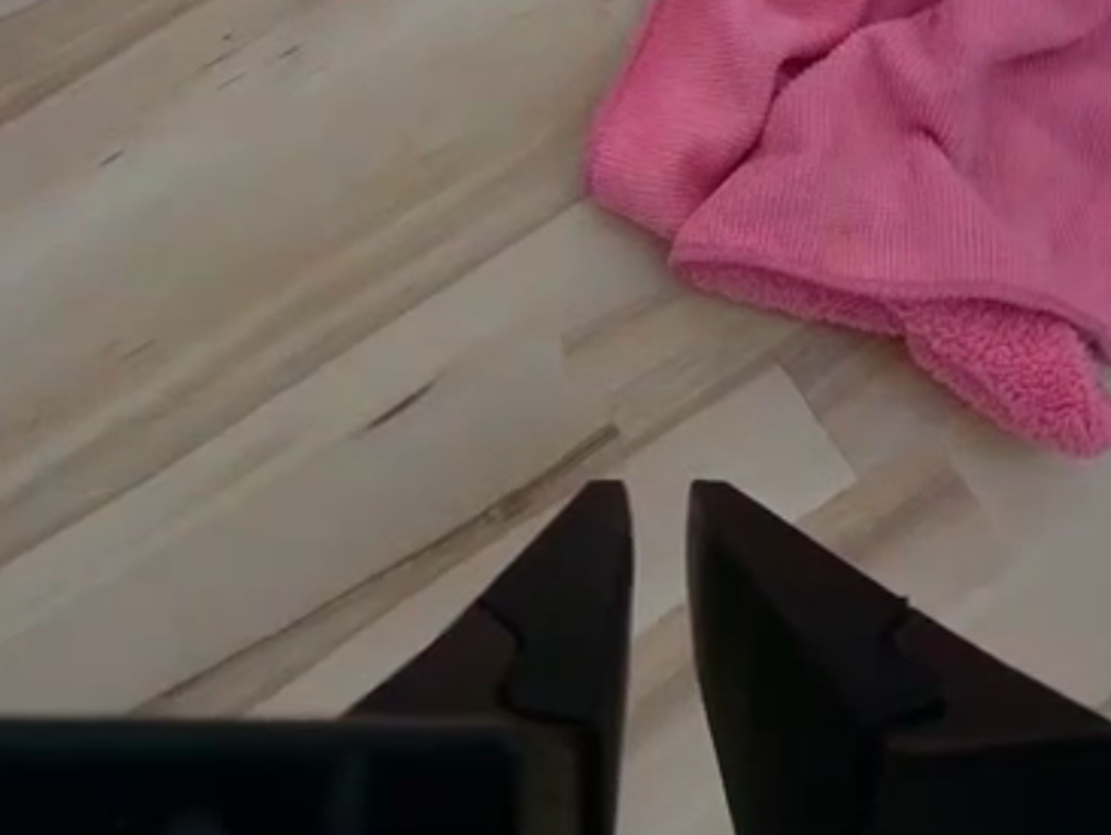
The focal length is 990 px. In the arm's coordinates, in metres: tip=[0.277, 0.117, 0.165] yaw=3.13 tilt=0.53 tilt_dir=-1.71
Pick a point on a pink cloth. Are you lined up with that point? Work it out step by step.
Pink cloth: pixel (930, 141)
Where the gripper would land: (563, 542)
Error right in the image ≈ 0.099 m
Error up in the image ≈ 0.107 m
Image right, in the arm's axes = (cos(yaw), sin(yaw)) = (cos(3.13), sin(3.13)) = (-1.000, 0.012)
Image up, in the arm's axes = (-sin(yaw), cos(yaw)) = (-0.012, -1.000)
Move = error right * image right + error up * image up = 0.099 * (-1.000, 0.012) + 0.107 * (-0.012, -1.000) = (-0.100, -0.106) m
Goal = tip + move = (0.277, 0.117) + (-0.100, -0.106) = (0.177, 0.011) m
Length of the move = sqrt((-0.100)^2 + (-0.106)^2) = 0.146 m
Lined up (within 0.02 m)? 0.146 >= 0.02, so no
